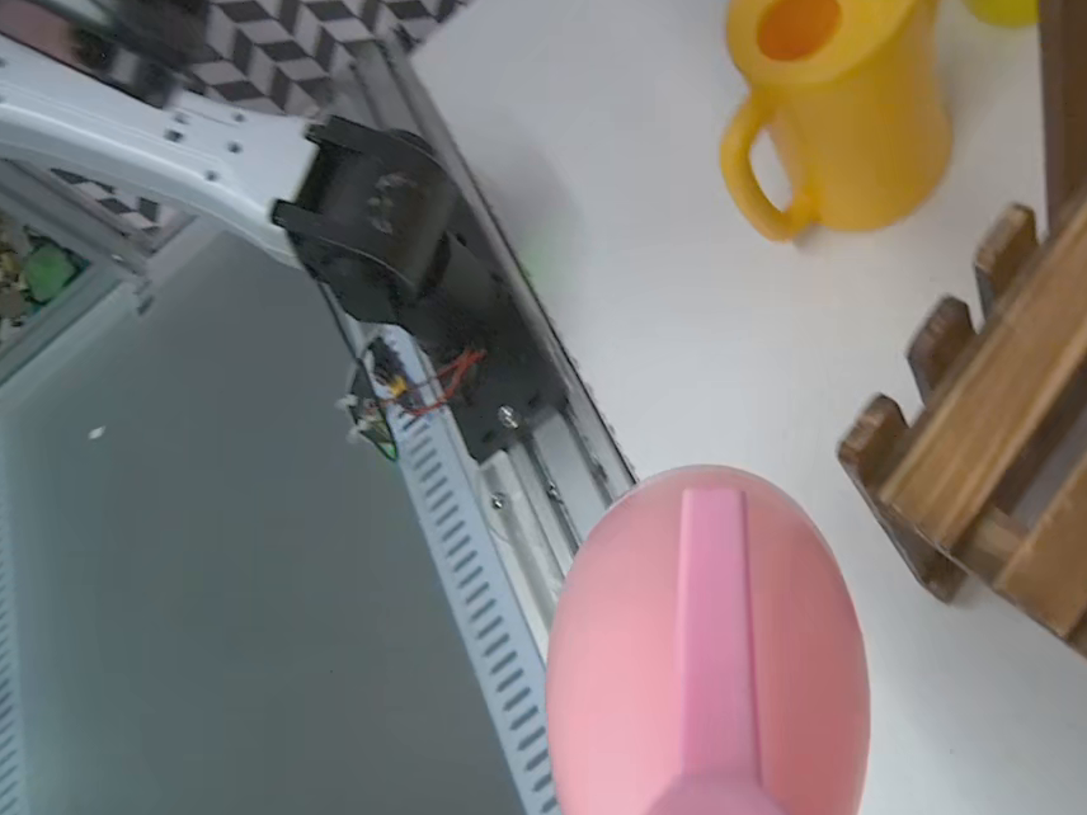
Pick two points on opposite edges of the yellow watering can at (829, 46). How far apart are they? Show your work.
Physical span ≈ 9.5 cm
Edges: (727, 40), (933, 53)
Apparent span = √((933 − 727)² + (53 − 40)²) = 206 px
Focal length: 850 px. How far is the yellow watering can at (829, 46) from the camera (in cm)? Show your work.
Depth = focal length × physical span / apparent span = 850 × 9.5 / 206 = 39.2 cm
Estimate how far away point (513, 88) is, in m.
0.613
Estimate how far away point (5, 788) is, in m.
0.565
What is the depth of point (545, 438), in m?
0.494
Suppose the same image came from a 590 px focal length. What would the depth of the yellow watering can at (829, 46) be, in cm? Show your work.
Depth = focal length × physical span / apparent span = 590 × 9.5 / 206 = 27.2 cm
